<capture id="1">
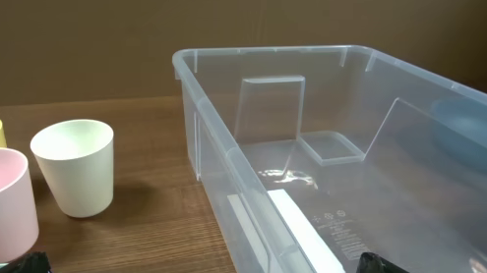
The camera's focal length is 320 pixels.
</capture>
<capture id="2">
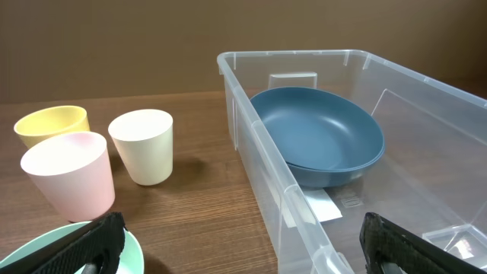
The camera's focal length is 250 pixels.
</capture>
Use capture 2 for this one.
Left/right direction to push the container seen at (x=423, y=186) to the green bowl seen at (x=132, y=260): left.
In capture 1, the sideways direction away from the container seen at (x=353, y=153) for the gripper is left.
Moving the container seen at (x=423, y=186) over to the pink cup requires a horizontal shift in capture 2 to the left.
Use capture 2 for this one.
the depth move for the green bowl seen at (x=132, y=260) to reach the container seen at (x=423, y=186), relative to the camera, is farther
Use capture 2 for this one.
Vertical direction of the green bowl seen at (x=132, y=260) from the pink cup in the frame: down
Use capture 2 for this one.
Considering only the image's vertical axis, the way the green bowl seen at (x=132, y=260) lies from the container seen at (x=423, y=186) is down.
